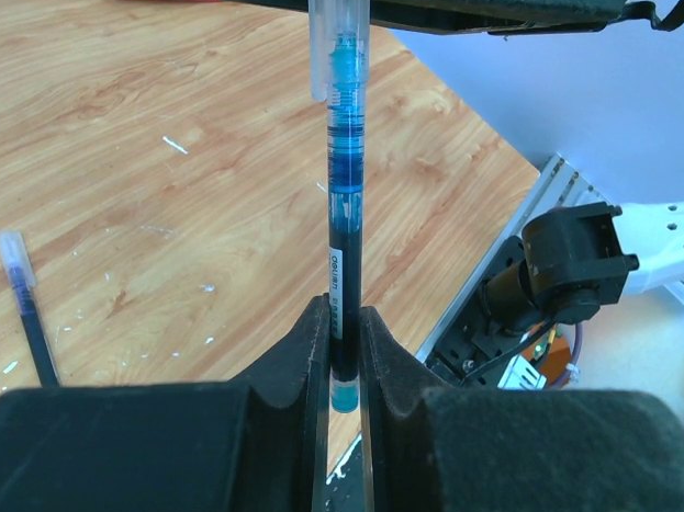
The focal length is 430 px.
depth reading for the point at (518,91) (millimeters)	617
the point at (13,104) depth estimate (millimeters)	356
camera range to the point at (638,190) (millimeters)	601
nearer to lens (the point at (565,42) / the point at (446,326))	point at (446,326)
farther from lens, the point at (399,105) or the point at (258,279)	point at (399,105)
